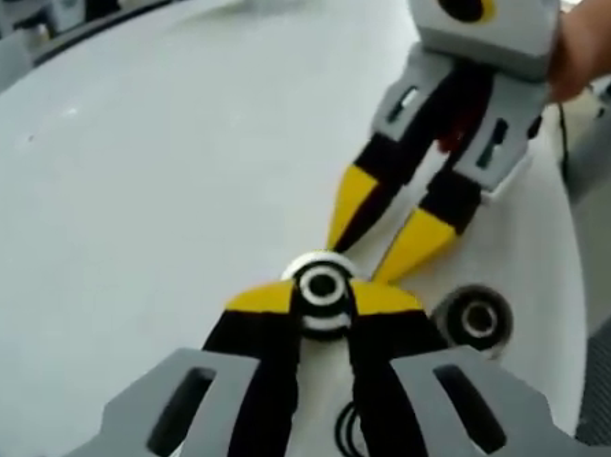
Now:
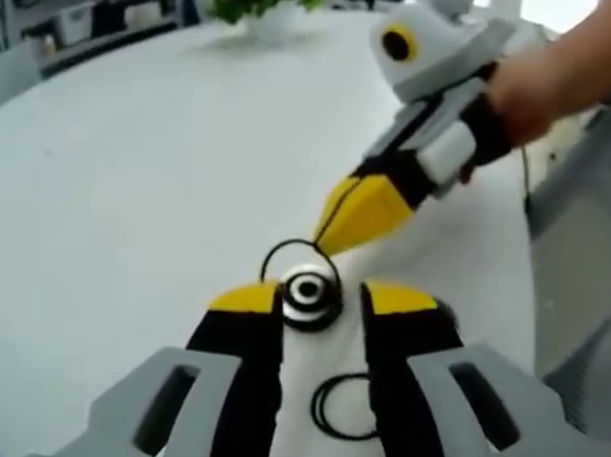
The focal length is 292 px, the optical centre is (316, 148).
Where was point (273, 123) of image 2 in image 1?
[274, 86]
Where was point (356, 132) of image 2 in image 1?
[368, 91]
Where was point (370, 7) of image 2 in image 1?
out of view
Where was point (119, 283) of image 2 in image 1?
[103, 281]
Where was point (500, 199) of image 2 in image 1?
[531, 164]
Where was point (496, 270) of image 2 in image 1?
[536, 246]
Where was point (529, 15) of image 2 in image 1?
out of view
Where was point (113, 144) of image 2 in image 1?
[100, 122]
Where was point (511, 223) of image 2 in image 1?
[546, 191]
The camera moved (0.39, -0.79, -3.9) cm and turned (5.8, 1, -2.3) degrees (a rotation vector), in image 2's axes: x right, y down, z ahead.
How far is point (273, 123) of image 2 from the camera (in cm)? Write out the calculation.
Same point in image 1: (274, 86)
Lens distortion: small
Corrected for the turn = (274, 86) rotated by (-5.8, -1, 2.3) degrees = (271, 115)
Shift in y = 115 - 123 = -8 px, too small to triangulate
Estimated depth ≈ 37.4 cm
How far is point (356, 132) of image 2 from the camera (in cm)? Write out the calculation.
Same point in image 1: (368, 91)
Lens distortion: small
Corrected for the turn = (368, 91) rotated by (-5.8, -1, 2.3) degrees = (364, 123)
Shift in y = 123 - 132 = -9 px, too small to triangulate
Estimated depth ≈ 36.4 cm
